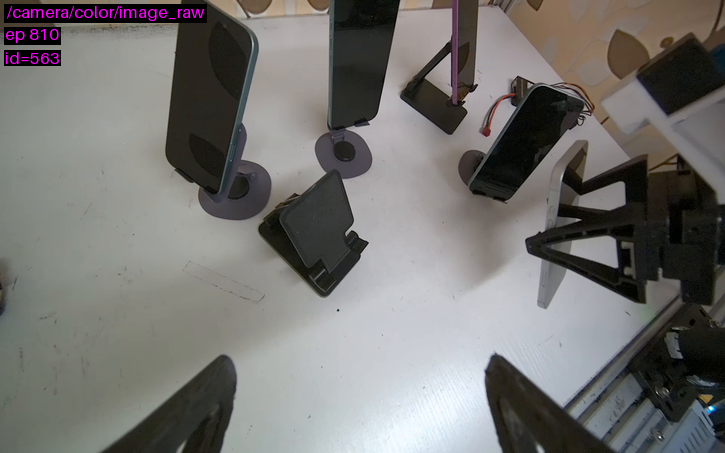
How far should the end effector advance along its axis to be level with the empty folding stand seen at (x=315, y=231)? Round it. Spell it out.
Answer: fifteen centimetres
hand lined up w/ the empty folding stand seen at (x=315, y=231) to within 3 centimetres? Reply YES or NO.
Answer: NO
